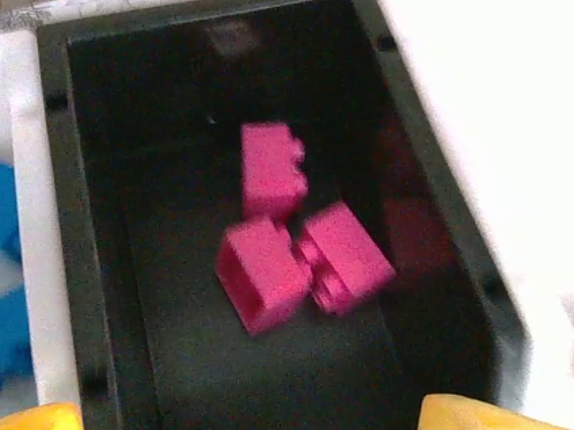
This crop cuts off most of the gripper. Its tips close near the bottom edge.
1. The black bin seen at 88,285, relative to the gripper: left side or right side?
I'd say left.
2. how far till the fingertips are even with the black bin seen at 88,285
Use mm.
About 55 mm, forward only.
